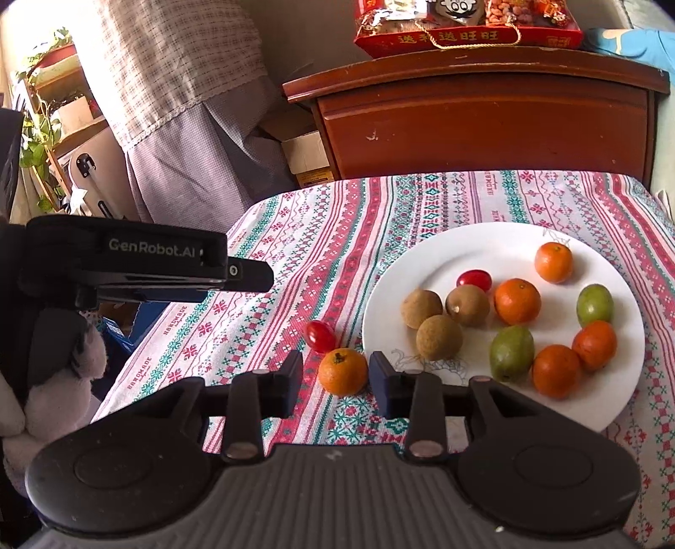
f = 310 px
<question>How far does the camera sit from the loose orange seen at (x=343, y=370)? (Unit: cm)</question>
<answer>18.0 cm</answer>
<question>Need depth of the cloth seen at (x=295, y=253) from the camera. (Unit: cm)</question>
<answer>33.8 cm</answer>
<question>Give me the difference in range between the point at (x=193, y=65) and the point at (x=236, y=405), the first being farther. (Unit: cm)</question>
<answer>34.2 cm</answer>
<question>How far would I have to move to get from the loose orange seen at (x=343, y=370) to the wooden cabinet seen at (x=484, y=113) in a straight line? (Unit: cm)</question>
<answer>31.1 cm</answer>
<question>How far into the scene is the wooden cabinet seen at (x=484, y=113), counting from the camera? (Unit: cm)</question>
<answer>28.6 cm</answer>
<question>Depth to the point at (x=424, y=119), please. (Unit: cm)</question>
<answer>32.1 cm</answer>
<question>Please identify which of the point at (x=172, y=84) and the point at (x=391, y=324) is nearest the camera.</question>
<answer>The point at (x=391, y=324)</answer>
<question>I'd like to know the distance between the cloth seen at (x=295, y=253) and the point at (x=424, y=119). (Unit: cm)</question>
<answer>21.7 cm</answer>
